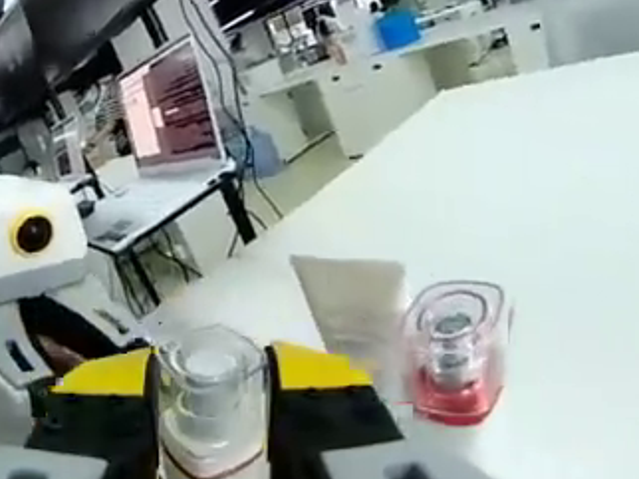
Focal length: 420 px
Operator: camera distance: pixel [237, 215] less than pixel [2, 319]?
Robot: no
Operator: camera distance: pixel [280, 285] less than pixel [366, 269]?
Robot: no
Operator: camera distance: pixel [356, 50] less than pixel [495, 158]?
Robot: no
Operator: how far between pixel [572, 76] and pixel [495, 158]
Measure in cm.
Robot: about 42.6 centimetres
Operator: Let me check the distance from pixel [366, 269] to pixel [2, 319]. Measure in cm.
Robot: about 18.2 centimetres
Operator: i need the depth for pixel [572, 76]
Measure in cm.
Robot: about 80.6 centimetres
